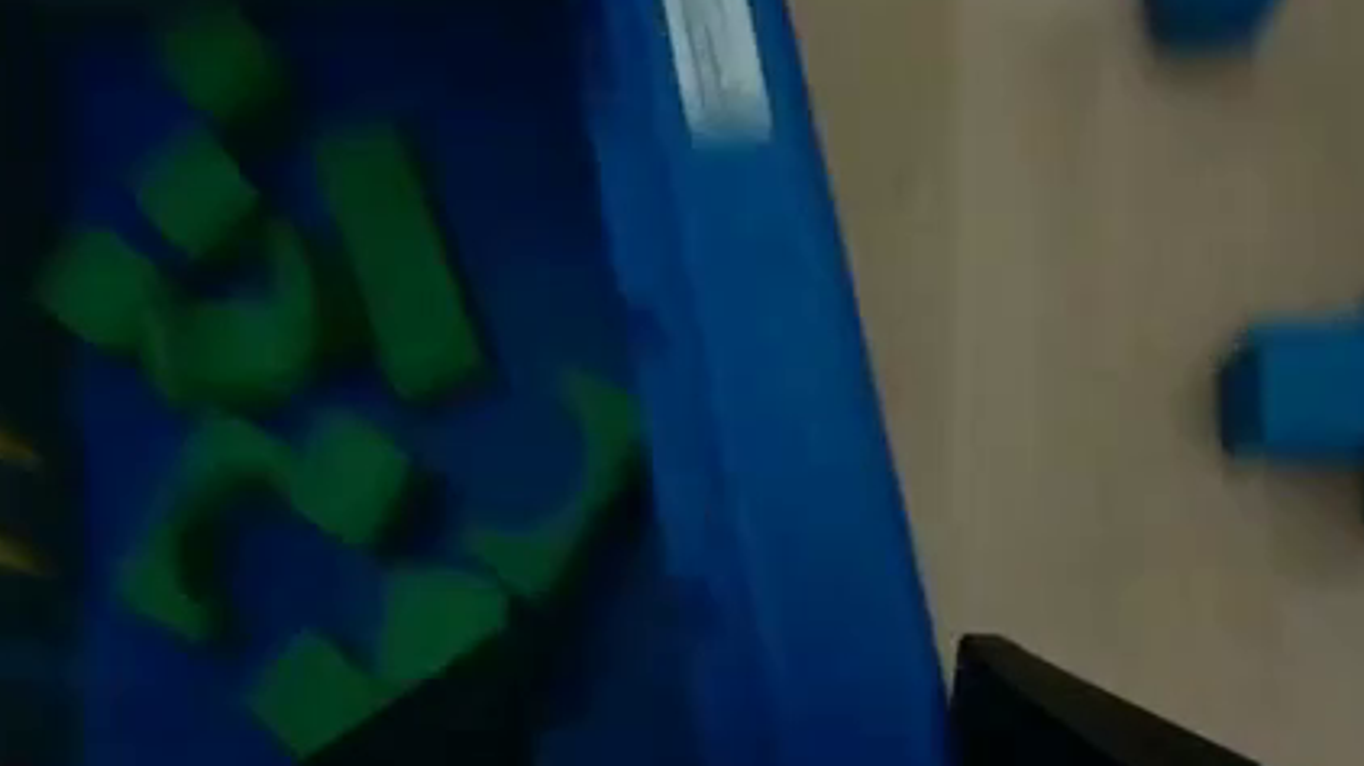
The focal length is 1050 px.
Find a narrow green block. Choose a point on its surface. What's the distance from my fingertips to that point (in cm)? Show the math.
Where the fingertips would meet: pixel (758, 677), depth ≈ 11.0 cm
Narrow green block: pixel (195, 195), depth ≈ 29.3 cm
Forward = object depth − fingertip depth = 29.3 − 11.0 = 18.3 cm
Right of the fingertips ≈ -14.1 cm
Down from the fingertips ≈ -10.3 cm
Straight-line distance = √(forward² + right² + down²) = √(18.3² + (-14.1)² + (-10.3)²) = 25.3 cm
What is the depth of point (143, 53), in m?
0.316
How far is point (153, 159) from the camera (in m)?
0.305
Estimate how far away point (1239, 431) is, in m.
0.279
